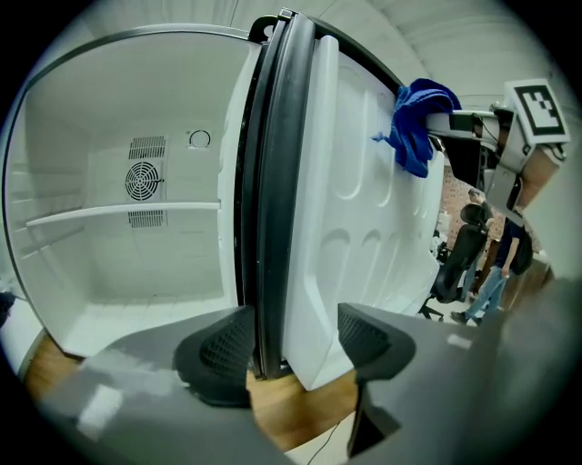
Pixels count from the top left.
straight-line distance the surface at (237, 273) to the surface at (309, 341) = 10 centimeters
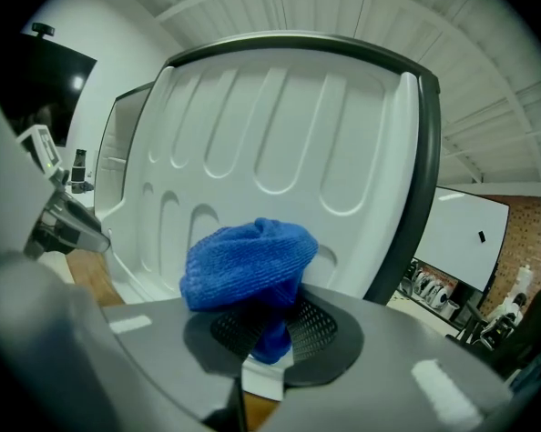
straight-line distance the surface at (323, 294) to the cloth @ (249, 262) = 5 centimeters
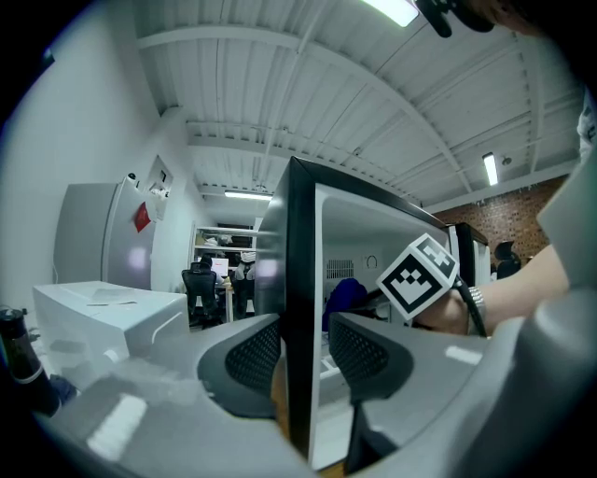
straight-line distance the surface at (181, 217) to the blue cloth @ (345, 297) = 291 centimeters
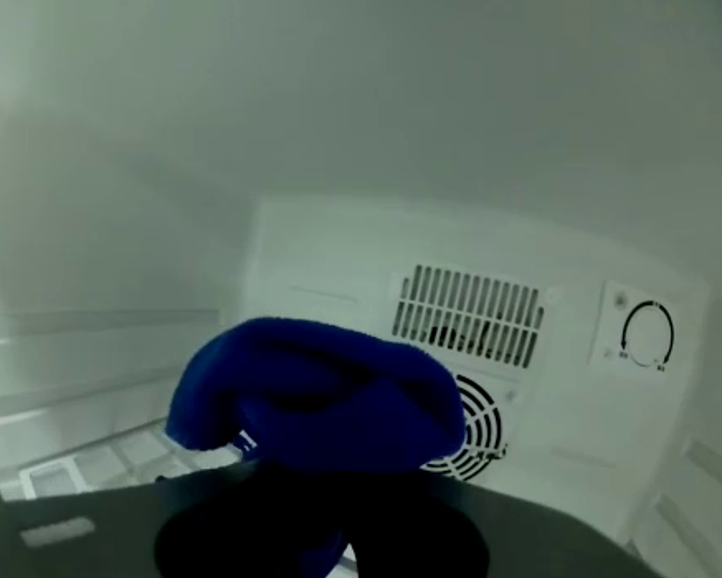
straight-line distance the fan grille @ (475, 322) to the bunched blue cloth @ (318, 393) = 11 centimeters
